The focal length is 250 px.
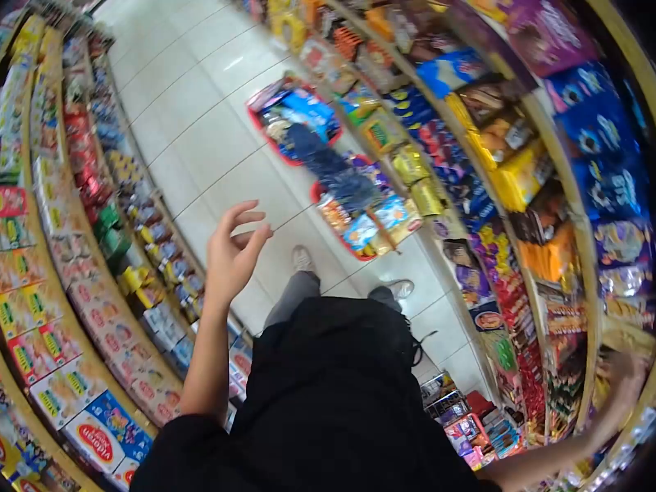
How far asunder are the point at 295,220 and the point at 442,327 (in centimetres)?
93.4

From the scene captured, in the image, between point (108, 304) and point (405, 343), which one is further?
point (108, 304)

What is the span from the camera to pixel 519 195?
411 mm

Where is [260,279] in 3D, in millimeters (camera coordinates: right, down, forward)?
(-336, 165, 1219)

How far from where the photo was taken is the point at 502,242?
70.2cm

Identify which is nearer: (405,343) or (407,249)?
(405,343)

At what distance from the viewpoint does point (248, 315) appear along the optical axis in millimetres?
1210

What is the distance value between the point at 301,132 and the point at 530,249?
860 mm

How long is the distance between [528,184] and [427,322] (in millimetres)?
932

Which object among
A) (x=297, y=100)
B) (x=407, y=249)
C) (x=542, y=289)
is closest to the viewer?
(x=542, y=289)

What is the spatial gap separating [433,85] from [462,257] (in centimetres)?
73.3

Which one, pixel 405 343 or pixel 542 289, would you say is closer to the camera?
pixel 405 343

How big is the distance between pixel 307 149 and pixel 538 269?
2.796 ft

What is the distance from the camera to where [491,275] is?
0.74 metres

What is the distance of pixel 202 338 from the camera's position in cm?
28.3

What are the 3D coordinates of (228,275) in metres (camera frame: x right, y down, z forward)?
(-0.117, 0.035, 0.282)

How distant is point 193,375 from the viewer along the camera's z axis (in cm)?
27.2

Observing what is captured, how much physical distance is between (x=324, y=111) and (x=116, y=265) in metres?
1.04

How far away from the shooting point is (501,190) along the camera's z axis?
1.528 feet

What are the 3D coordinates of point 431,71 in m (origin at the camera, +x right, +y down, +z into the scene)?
(0.240, -0.391, 0.436)

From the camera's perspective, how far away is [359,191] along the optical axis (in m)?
0.79

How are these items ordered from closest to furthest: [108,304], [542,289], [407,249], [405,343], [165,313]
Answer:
1. [405,343]
2. [542,289]
3. [108,304]
4. [165,313]
5. [407,249]

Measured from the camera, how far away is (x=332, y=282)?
1.25m
